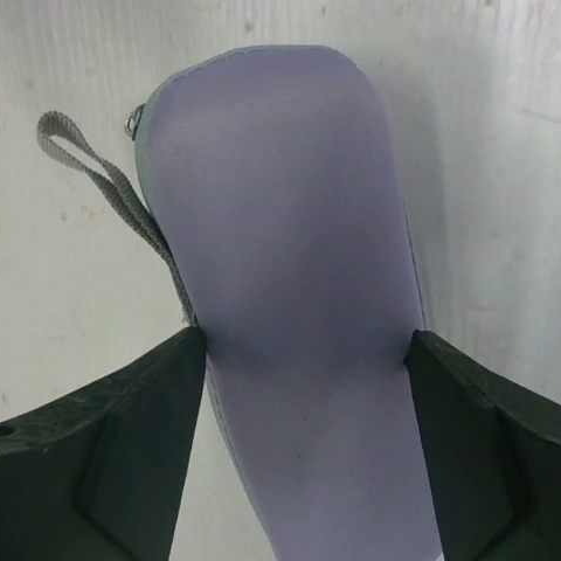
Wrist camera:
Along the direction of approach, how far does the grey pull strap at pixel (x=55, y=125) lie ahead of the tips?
About 8.8 centimeters along the axis.

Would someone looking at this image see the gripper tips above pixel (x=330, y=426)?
Yes.

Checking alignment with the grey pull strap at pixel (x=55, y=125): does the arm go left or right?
Should be left.

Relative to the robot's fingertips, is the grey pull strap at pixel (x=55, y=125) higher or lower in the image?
The grey pull strap at pixel (x=55, y=125) is higher in the image.

